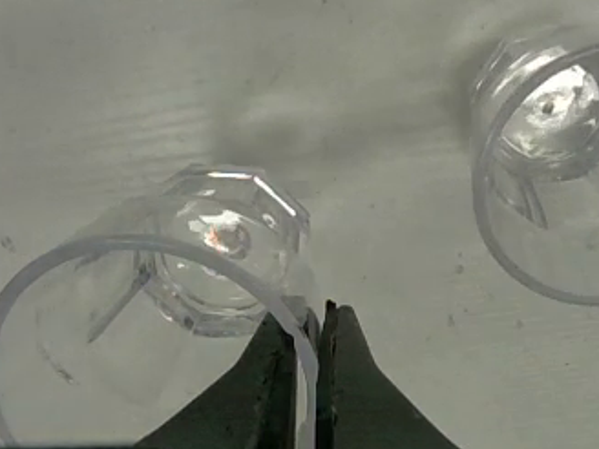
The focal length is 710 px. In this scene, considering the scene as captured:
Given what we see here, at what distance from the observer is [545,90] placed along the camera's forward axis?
21.8cm

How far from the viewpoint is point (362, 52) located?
0.22 meters

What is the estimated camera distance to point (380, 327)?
259mm

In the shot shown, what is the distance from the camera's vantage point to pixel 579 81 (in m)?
0.22

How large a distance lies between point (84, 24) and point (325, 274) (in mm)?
113

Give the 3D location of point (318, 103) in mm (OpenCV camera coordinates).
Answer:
(6, -38, 226)

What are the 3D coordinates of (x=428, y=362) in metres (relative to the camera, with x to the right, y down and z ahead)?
(0.048, 0.052, 0.264)

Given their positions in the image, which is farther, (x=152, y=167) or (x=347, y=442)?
(x=152, y=167)

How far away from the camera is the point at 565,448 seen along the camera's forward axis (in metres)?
0.28

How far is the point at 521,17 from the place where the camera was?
210mm

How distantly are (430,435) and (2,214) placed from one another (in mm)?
206

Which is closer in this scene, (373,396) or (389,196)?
(373,396)

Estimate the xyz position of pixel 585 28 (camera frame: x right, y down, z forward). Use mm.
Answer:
(86, -59, 209)

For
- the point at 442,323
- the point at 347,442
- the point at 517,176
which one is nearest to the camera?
the point at 347,442

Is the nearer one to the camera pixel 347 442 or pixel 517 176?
pixel 347 442

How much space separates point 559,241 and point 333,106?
91 millimetres

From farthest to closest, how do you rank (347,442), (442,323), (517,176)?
1. (442,323)
2. (517,176)
3. (347,442)

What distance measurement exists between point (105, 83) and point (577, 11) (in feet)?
0.48

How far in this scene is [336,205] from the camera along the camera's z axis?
0.788 ft

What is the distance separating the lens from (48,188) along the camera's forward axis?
0.25 metres

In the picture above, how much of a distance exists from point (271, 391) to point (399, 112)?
0.455ft

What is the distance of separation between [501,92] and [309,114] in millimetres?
61

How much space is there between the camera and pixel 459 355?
10.28 inches
